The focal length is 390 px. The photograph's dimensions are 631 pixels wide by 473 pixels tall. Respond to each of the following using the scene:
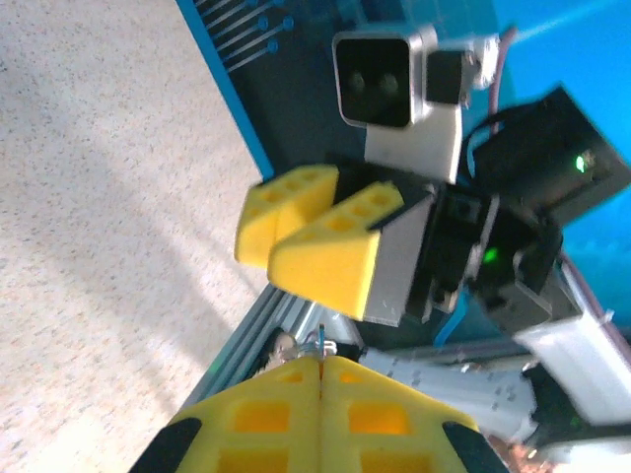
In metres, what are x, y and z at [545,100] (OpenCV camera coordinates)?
(0.127, -0.075, 0.209)

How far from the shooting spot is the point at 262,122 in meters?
0.69

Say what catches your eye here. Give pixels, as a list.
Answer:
- key (322, 339)

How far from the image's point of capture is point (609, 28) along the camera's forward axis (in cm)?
48.6

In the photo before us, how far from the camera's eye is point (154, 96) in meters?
0.48

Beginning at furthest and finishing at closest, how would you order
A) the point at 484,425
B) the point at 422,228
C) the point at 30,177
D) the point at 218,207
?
the point at 218,207, the point at 484,425, the point at 30,177, the point at 422,228

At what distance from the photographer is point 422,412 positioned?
0.07 meters

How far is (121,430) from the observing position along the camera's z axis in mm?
344

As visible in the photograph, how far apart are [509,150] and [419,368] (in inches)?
11.30

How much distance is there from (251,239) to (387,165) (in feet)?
0.30

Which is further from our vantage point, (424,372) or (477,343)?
(477,343)

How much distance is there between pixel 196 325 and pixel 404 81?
1.242ft

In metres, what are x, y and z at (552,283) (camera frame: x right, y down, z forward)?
(0.159, 0.032, 0.255)

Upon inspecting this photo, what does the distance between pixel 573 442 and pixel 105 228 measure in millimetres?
499

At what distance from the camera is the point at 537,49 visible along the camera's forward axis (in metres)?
0.52

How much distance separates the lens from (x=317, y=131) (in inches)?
26.15

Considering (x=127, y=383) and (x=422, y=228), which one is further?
(x=127, y=383)

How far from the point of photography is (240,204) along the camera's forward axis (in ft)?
1.92
